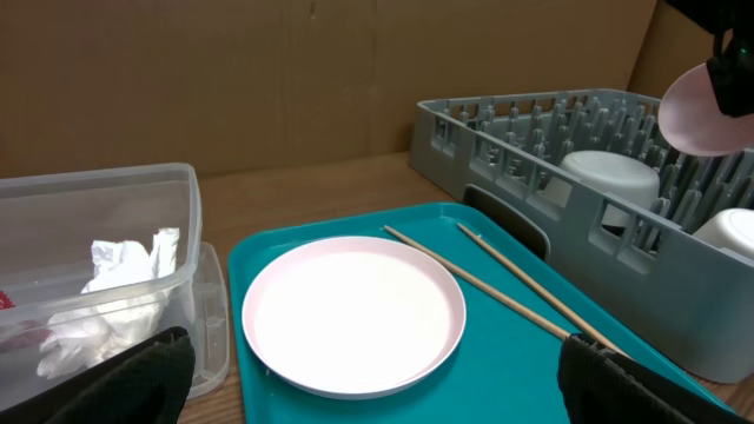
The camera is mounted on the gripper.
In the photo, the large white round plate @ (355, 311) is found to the left of the gripper.
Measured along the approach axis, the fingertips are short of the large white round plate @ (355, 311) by 19.5 cm.
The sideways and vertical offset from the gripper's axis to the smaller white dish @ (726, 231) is 26.5 cm right and 6.7 cm down.
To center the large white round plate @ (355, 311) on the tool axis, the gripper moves 2.0 cm left and 15.4 cm down.
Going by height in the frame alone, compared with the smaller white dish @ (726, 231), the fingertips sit lower.
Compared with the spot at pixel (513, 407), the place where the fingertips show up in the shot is higher.
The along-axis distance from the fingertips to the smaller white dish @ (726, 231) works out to 18.3 cm.
